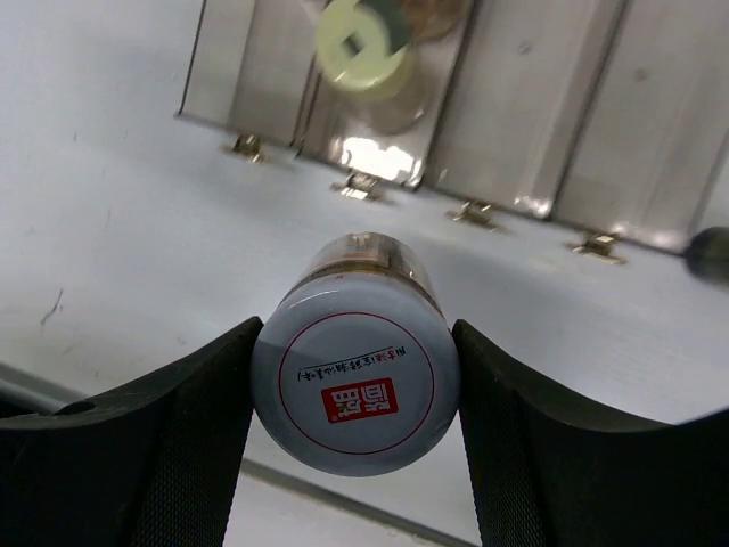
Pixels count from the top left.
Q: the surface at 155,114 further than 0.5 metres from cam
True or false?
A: false
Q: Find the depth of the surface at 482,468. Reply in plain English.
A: Roughly 0.105 metres.
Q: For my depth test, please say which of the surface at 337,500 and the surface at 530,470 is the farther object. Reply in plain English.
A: That's the surface at 337,500.
